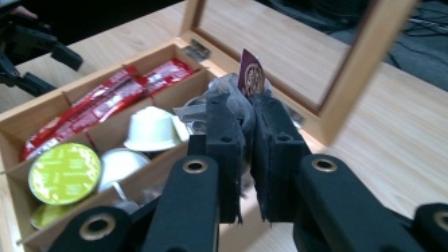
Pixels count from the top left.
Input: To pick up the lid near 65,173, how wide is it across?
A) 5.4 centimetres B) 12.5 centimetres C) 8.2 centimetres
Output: A) 5.4 centimetres
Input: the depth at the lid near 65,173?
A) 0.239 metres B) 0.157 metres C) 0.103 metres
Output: A) 0.239 metres
